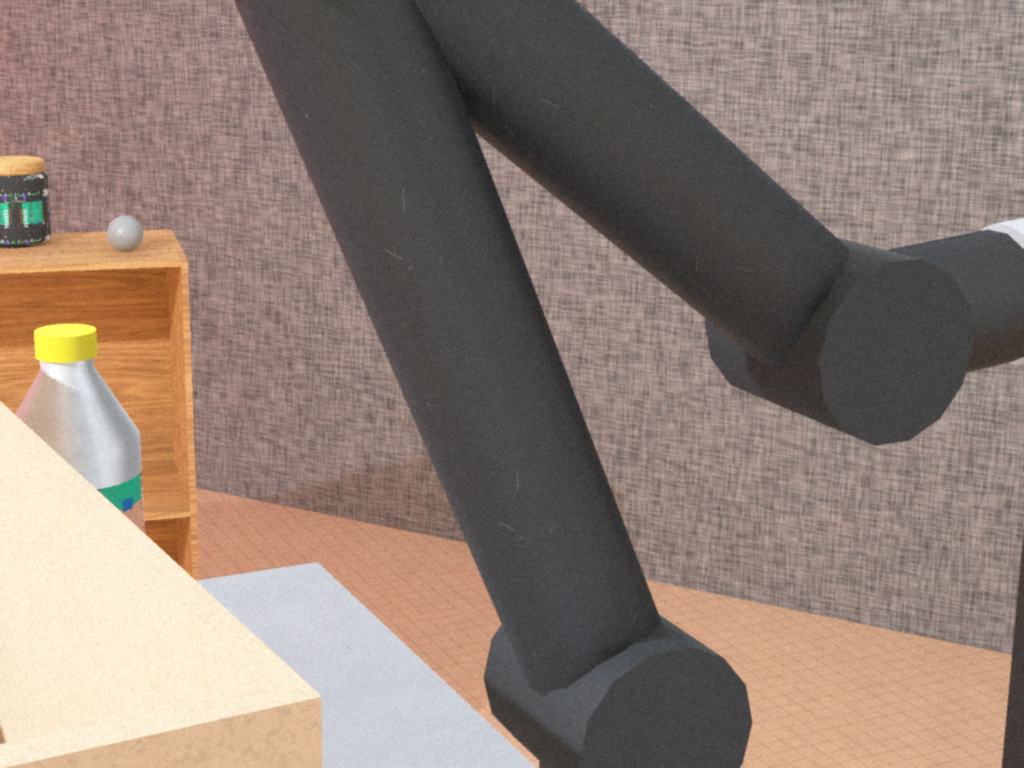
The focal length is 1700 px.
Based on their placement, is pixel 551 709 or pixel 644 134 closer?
pixel 644 134

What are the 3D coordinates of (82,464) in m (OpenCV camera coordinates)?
(-0.211, 0.040, 0.834)

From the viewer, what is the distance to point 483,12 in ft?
1.537

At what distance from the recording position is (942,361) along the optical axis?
575 mm

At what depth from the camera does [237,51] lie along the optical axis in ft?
12.462

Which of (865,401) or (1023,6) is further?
(1023,6)

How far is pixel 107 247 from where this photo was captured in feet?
6.733

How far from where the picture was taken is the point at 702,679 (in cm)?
53.8

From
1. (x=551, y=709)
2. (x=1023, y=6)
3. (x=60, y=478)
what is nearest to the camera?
(x=60, y=478)

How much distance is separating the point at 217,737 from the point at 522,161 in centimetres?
22.3

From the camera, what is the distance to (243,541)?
377.4cm

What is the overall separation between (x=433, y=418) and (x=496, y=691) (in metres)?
0.120

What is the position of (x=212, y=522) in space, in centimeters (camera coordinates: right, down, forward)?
(-68.8, 31.8, 389.5)

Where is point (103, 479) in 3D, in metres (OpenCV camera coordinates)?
(-0.203, 0.047, 0.842)

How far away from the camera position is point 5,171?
201.1cm

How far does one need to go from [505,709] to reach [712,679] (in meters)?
0.076

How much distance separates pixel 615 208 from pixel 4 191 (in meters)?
1.634

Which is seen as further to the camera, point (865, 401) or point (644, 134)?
point (865, 401)

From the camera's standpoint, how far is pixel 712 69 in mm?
3261

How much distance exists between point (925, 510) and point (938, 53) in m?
0.858

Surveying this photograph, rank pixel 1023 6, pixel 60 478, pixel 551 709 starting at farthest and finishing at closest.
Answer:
pixel 1023 6
pixel 551 709
pixel 60 478

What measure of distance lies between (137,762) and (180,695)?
2.76 inches

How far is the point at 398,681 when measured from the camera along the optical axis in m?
0.887
